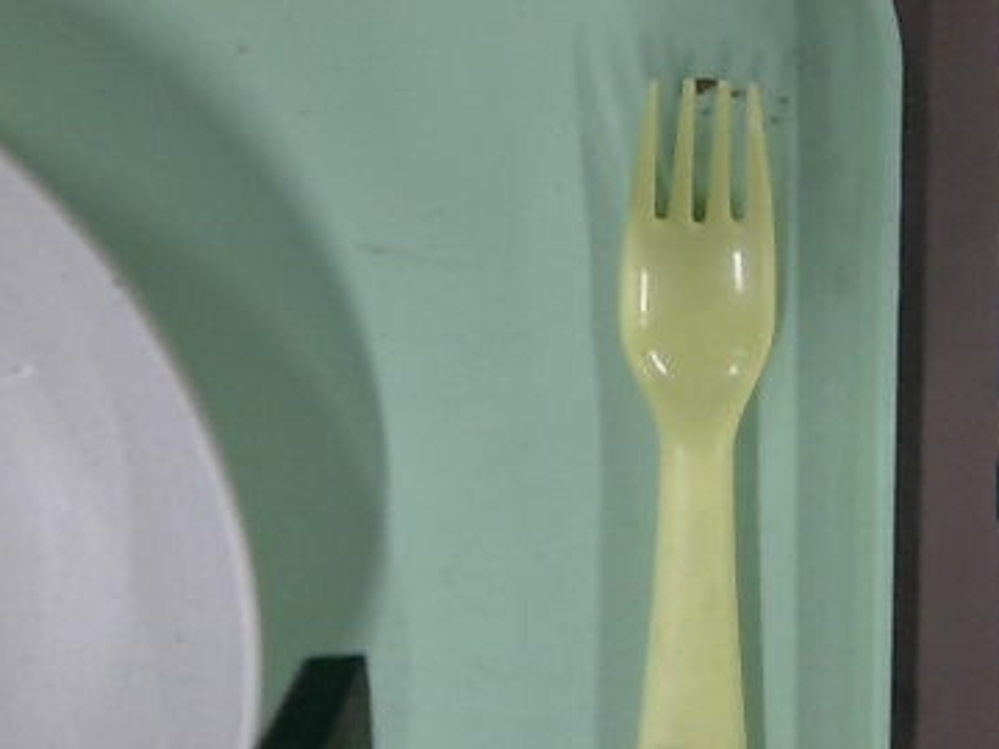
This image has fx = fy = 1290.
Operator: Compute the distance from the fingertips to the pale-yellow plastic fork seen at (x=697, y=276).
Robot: about 6.9 cm
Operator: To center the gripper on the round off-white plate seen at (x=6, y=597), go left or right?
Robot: left
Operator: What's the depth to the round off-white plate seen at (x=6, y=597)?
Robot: about 21.9 cm
